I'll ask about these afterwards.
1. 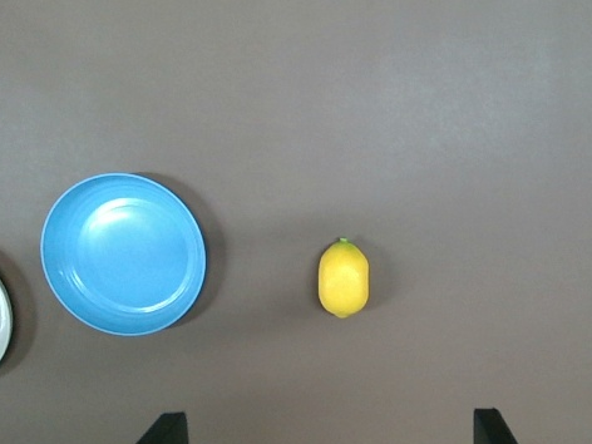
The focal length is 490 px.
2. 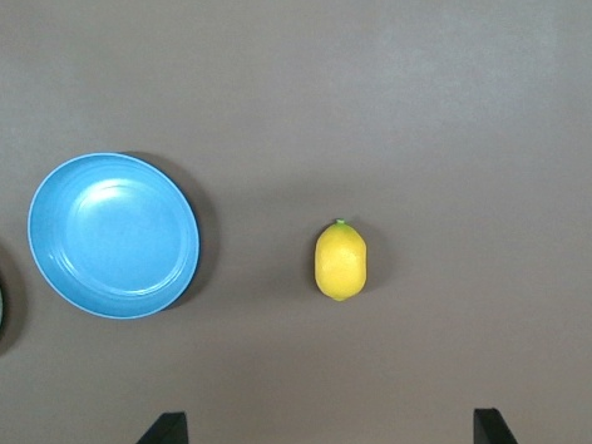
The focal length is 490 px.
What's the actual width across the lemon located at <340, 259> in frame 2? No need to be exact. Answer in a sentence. My estimate is 2 inches.
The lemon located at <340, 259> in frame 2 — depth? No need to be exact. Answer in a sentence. The depth is 21 inches.
